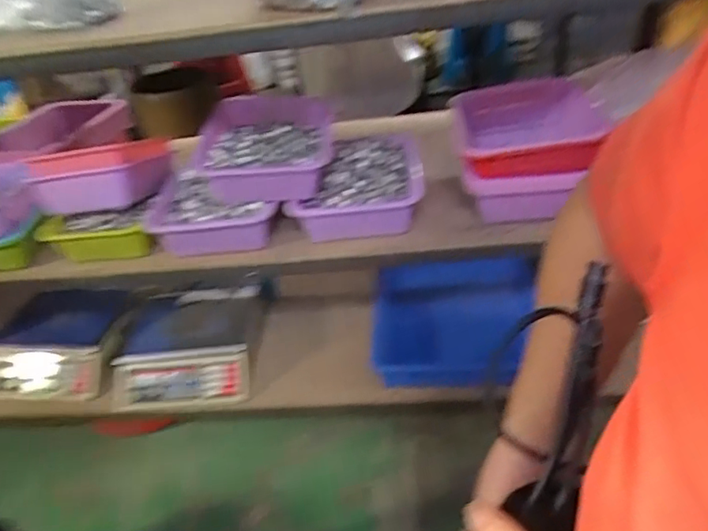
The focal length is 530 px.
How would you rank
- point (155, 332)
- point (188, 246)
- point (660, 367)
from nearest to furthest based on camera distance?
1. point (660, 367)
2. point (188, 246)
3. point (155, 332)

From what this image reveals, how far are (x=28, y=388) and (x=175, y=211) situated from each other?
669 mm

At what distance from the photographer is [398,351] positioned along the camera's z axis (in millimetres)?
1065

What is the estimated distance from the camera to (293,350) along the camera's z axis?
1.168 m

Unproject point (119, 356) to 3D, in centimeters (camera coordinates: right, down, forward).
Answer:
(-51.4, 20.0, 116.9)

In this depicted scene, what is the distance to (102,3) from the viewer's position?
886 mm

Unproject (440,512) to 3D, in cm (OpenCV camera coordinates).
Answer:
(17.8, 50.8, 109.6)

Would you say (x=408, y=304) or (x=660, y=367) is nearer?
(x=660, y=367)

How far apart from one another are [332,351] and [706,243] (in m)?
1.014

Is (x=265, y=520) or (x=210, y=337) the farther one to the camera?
(x=210, y=337)

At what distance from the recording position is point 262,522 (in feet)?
3.640

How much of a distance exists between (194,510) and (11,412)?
0.489 m

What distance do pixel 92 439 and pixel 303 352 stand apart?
56.1 cm

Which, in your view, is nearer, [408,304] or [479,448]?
[479,448]

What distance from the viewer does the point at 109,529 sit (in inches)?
42.89

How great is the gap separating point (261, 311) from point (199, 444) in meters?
0.338

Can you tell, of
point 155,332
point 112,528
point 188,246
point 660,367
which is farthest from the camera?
point 155,332

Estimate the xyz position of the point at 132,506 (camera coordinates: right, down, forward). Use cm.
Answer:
(-46.6, 50.6, 112.0)

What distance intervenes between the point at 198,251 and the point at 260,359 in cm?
33.8

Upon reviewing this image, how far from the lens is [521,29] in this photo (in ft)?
6.311

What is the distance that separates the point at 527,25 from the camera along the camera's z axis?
6.240 feet

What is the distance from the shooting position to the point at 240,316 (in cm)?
126.6

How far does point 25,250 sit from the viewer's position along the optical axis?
0.928 meters
